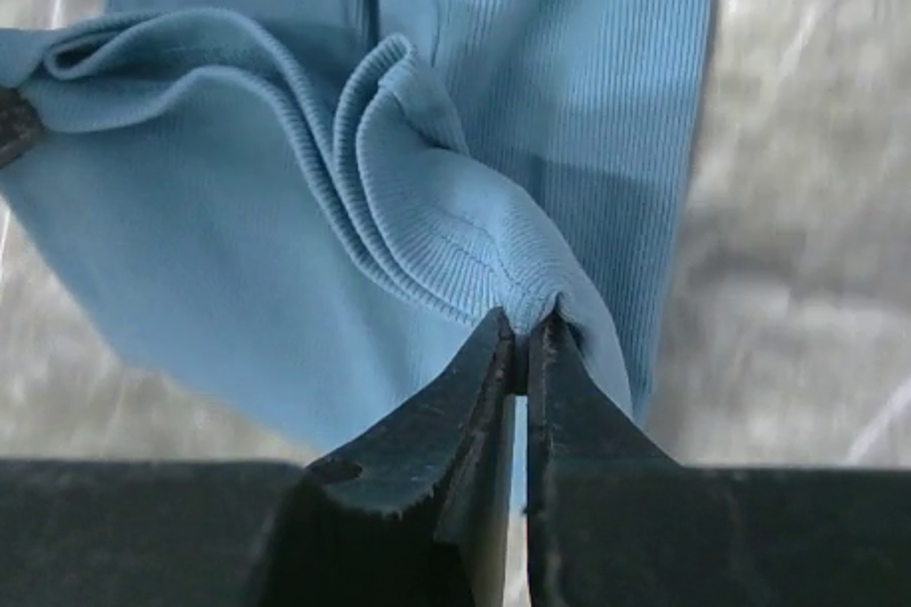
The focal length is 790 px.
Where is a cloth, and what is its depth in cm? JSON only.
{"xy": [380, 100], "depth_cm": 16.3}
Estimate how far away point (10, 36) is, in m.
0.189
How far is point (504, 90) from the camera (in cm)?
20.4
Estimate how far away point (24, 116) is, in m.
0.183
